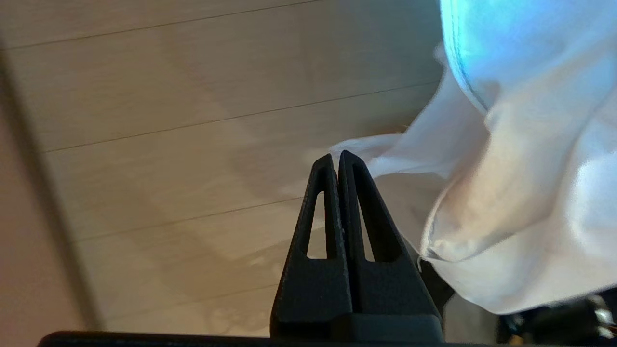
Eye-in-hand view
Operator: Give me the range from the camera to the surface at <219, 144>. (in metres) Use a full sentence.
Robot: Looking through the camera, the surface at <219, 144> is about 0.698 m away.
Operator: Tell me by how much the surface at <241, 285> is farther from the camera than the surface at <242, 58>. (in metres) Use a full sentence.
Robot: Along the viewing axis, the surface at <241, 285> lies beyond the surface at <242, 58> by 0.120 m.
Operator: Not the pixel distance, the real one: how far is the surface at <242, 58> from the surface at <219, 144>, in metres? Use a full sentence.
Robot: The vector from the surface at <242, 58> to the surface at <219, 144> has a length of 0.193 m.
Operator: Tell me how far it is between the surface at <179, 125> and the surface at <10, 103>. (in metres) Use a full sentence.
Robot: As the crow flies, the surface at <179, 125> to the surface at <10, 103> is 0.302 m.
Operator: What's the depth to the surface at <209, 40>, in metres? Use a full sentence.
Robot: The surface at <209, 40> sits 0.650 m from the camera.
Operator: Please determine how far apart the surface at <168, 168> and the surface at <241, 285> are. (in metres) Use a full sentence.
Robot: The Euclidean distance from the surface at <168, 168> to the surface at <241, 285> measures 0.338 m.
Operator: How far is the surface at <179, 125> from me, looking through this camera, in metres? Use a full sentence.
Robot: Looking through the camera, the surface at <179, 125> is about 0.669 m away.
Operator: What's the depth to the surface at <10, 103>, in metres? Use a full sentence.
Robot: The surface at <10, 103> appears at a camera distance of 0.590 m.
